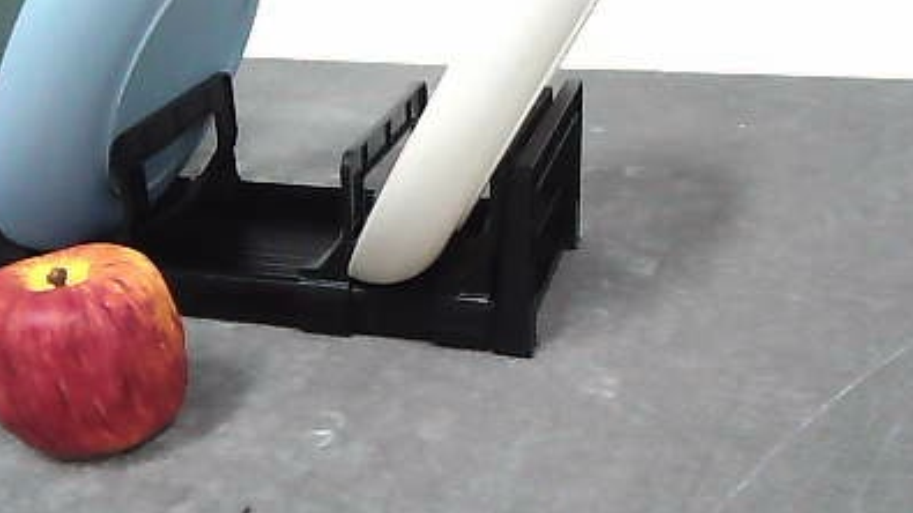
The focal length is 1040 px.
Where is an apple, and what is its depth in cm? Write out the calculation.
Pixel: (77, 336)
Opposite edges: (53, 252), (103, 454)
Size in the image = sqrt((103 - 53)^2 + (454 - 252)^2) = 208 px
Real size: about 7.3 cm
Distance from the camera = focal length * real size / size in the image = 1040 * 7.3 / 208 = 36.5 cm
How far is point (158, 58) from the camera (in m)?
0.427
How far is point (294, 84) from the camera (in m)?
0.748
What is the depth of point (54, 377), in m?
0.339
